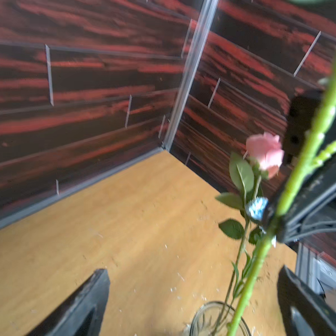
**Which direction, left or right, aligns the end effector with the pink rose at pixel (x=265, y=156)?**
right

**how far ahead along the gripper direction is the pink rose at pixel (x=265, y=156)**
17.9cm

